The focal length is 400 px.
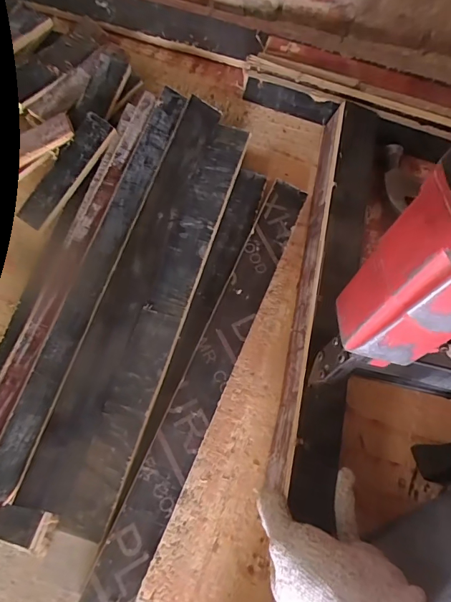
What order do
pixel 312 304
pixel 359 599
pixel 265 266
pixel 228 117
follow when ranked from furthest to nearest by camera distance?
pixel 228 117
pixel 265 266
pixel 312 304
pixel 359 599

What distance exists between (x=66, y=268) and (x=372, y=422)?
37.6 centimetres

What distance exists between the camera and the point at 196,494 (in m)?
0.420

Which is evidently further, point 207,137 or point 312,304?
point 207,137

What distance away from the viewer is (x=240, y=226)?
19.94 inches

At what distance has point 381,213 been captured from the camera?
54.4 cm

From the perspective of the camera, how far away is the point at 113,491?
0.396m

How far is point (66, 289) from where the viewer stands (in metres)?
0.430

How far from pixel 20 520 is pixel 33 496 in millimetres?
37

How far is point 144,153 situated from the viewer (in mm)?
493

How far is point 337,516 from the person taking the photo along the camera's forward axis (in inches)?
14.42

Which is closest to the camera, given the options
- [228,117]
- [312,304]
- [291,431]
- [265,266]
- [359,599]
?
[359,599]

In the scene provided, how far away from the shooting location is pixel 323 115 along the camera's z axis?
57.0 centimetres

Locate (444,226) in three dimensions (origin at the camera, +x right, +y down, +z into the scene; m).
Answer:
(0.116, -0.040, 0.213)

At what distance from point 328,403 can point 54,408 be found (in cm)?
27.0

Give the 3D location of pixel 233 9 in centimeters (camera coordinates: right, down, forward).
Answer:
(1.3, -48.6, 67.5)

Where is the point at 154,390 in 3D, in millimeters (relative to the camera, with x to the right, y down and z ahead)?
(-76, 95, 429)

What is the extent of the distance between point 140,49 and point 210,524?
66.3 centimetres

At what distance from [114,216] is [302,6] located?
48.7cm

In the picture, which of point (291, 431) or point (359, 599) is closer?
point (359, 599)

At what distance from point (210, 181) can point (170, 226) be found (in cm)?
8.4

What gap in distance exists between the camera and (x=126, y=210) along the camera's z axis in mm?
467

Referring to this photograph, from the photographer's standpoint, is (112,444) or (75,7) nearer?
(112,444)
